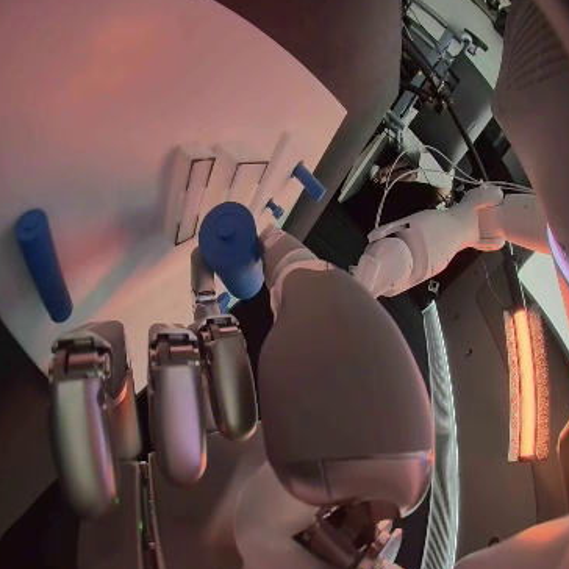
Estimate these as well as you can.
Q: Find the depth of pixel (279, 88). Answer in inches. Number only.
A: 5.1
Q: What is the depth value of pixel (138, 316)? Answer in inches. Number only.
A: 6.2
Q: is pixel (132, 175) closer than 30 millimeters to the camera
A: nope
